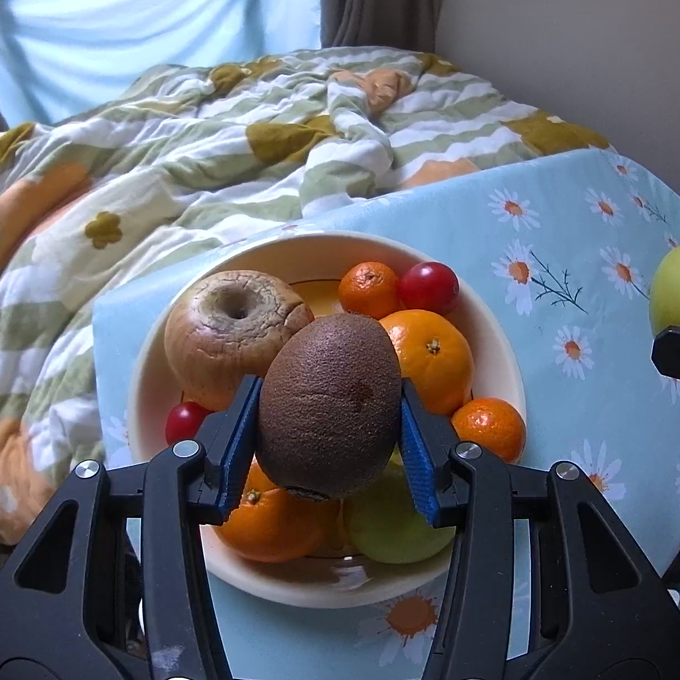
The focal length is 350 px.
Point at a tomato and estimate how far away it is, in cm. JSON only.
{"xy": [429, 285], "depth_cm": 17.2}
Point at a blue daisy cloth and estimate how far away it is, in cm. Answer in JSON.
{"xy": [562, 240], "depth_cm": 25.3}
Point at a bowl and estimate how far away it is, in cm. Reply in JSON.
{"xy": [310, 262], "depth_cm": 20.9}
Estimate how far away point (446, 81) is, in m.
0.80
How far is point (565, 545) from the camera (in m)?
0.04
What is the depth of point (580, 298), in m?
0.22
